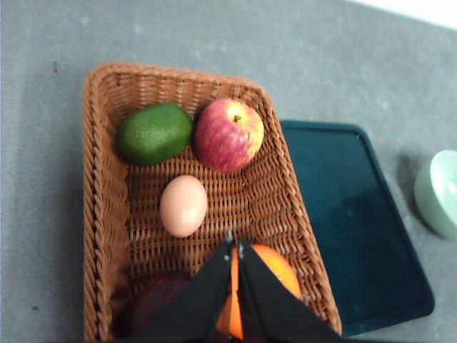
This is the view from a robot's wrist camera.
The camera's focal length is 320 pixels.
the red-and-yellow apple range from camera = 31.3 cm
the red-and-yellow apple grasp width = 6.9 cm
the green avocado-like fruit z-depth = 30.1 cm
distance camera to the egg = 29.4 cm
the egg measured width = 4.4 cm
